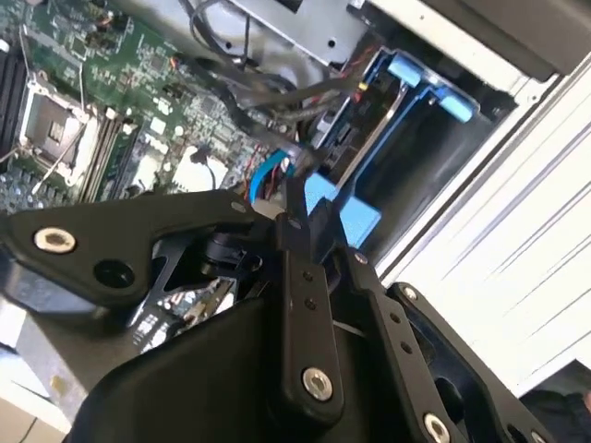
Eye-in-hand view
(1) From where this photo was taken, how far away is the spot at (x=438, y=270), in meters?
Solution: 0.377
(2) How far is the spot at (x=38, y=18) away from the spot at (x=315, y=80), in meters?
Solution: 0.269
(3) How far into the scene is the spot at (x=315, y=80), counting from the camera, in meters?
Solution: 0.324
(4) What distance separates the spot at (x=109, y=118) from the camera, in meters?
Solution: 0.350
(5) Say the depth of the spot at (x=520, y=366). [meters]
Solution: 0.400
